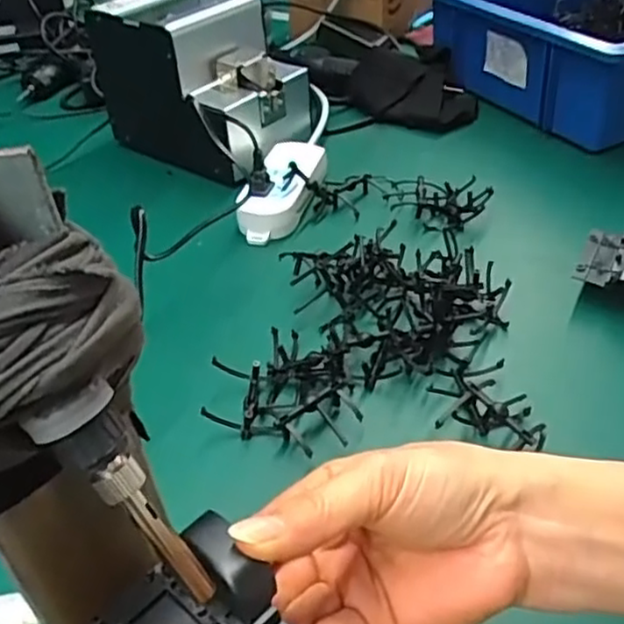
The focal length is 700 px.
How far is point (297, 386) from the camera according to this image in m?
0.460

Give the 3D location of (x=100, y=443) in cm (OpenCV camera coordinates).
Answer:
(-5.6, 3.5, 18.7)

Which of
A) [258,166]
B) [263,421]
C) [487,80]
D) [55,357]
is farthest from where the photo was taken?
[487,80]

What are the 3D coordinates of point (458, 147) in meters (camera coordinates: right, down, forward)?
(0.158, -0.177, 0.742)

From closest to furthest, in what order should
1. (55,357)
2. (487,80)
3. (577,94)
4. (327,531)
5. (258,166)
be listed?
(55,357)
(327,531)
(258,166)
(577,94)
(487,80)

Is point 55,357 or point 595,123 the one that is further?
point 595,123

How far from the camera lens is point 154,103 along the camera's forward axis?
700 mm

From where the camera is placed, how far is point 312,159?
0.678 metres

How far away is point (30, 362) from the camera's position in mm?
173

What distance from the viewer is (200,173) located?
704mm

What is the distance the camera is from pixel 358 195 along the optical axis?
0.654m

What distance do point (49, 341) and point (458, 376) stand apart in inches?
12.64

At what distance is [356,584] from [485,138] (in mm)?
604

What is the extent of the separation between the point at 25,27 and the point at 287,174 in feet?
2.208

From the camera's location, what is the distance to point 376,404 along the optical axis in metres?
0.457

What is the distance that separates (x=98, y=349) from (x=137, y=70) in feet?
1.893

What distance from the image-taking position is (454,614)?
0.805 ft

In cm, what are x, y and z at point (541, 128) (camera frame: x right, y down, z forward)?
(24.9, -19.9, 74.3)

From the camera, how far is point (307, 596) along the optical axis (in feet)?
0.827

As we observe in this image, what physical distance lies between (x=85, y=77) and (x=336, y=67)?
12.71 inches

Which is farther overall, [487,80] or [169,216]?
[487,80]

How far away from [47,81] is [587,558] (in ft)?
2.833

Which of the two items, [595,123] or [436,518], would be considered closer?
[436,518]
